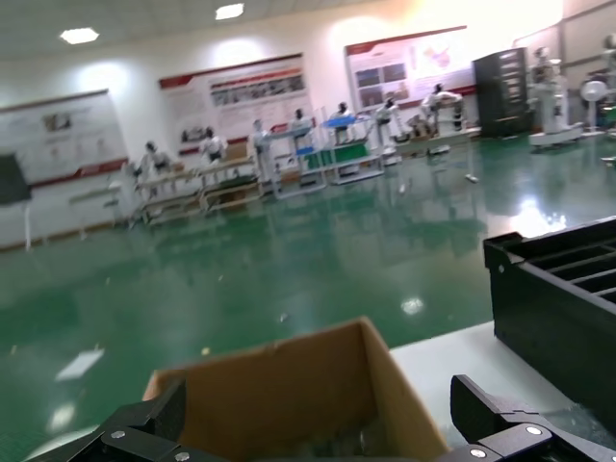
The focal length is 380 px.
Tell me which of the spot at pixel (101, 51) and the spot at pixel (52, 292) sits nearer to the lens.
That's the spot at pixel (52, 292).
What's the z-distance of the spot at pixel (151, 104) from the camera (metres)? Round it.
It's 7.4 m away.
Estimate the camera's range to the spot at pixel (544, 59). Report lengths in metres. Round it.
Approximately 5.7 m.
Estimate how far from the lens the spot at pixel (545, 22) is. Report lengths in metres. Round it.
Somewhere near 7.4 m.
What's the 3D distance the spot at pixel (52, 292) to the spot at pixel (545, 22) (metres)? Round it.
Just about 9.6 m.
Can you tell if the spot at pixel (39, 42) is more than 4.2 m away from the camera? Write 1 for yes and 0 for no.
1
